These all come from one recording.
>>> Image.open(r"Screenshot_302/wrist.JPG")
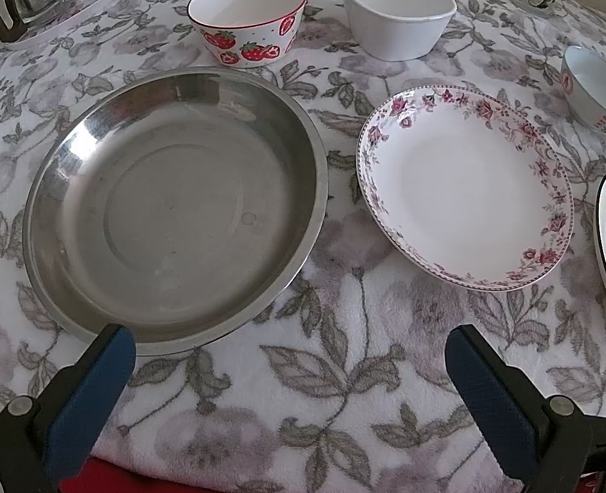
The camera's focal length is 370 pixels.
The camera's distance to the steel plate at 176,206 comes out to 10.4 inches.
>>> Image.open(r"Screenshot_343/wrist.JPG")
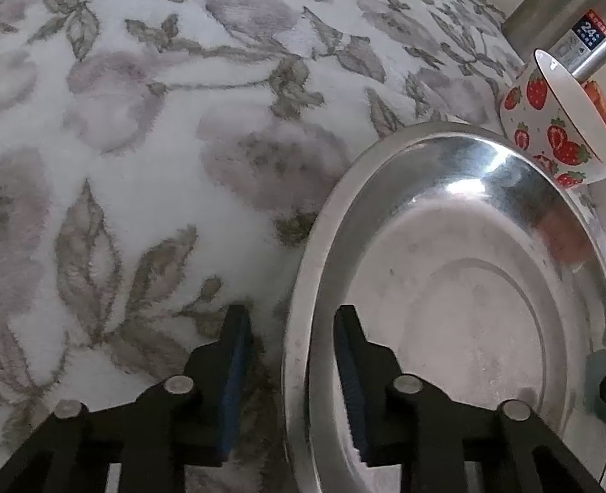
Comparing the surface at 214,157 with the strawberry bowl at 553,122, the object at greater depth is the strawberry bowl at 553,122.
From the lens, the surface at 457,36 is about 11.1 inches away.
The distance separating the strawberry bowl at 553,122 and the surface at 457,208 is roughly 4.0 inches.
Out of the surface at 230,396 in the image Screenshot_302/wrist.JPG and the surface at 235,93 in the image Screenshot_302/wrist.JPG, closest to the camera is the surface at 230,396 in the image Screenshot_302/wrist.JPG.
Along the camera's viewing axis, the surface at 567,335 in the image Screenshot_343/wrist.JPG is 7.4 inches out.
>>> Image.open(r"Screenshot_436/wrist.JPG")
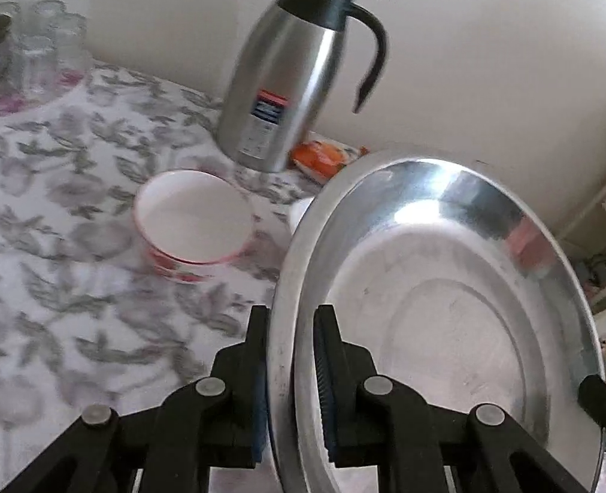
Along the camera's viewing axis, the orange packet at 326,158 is 19.5 inches out.
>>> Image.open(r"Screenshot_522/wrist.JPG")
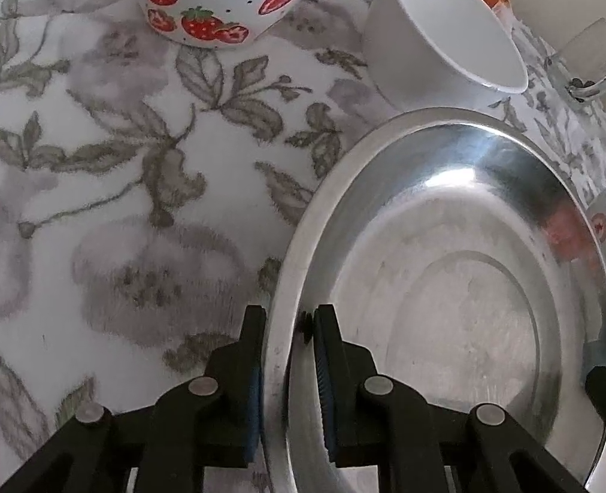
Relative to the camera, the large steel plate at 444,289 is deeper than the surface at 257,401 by 3.1 inches.
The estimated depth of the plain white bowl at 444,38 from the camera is 9.1 inches.
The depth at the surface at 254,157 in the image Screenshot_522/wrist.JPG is 6.9 inches.
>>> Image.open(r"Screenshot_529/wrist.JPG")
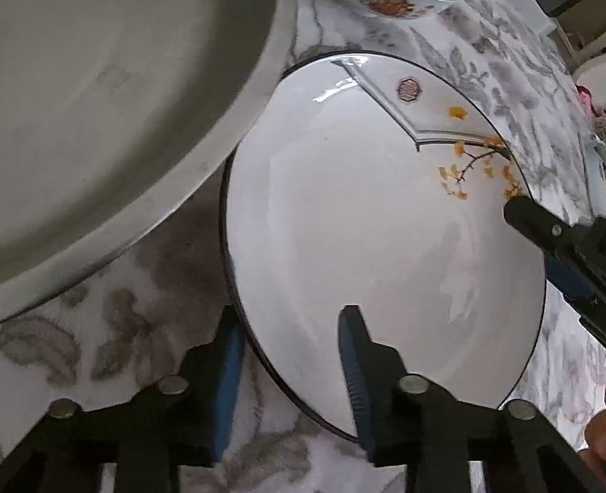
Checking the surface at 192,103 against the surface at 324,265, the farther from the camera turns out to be the surface at 324,265.
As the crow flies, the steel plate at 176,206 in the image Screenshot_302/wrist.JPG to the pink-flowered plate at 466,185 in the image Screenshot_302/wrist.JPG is 8.9 inches.
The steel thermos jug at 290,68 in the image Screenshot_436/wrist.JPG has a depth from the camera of 15.2 inches.
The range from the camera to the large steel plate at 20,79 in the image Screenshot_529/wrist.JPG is 3.8 inches.
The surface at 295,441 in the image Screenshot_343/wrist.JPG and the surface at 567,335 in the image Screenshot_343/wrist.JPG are 7.8 inches apart.
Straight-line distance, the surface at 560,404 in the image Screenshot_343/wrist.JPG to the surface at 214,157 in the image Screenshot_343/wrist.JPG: 9.6 inches.
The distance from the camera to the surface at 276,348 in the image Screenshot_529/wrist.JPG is 4.6 inches.
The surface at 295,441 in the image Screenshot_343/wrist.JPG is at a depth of 3.5 inches.
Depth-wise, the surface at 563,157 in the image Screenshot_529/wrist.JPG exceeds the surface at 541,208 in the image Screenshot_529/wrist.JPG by 4.9 inches.
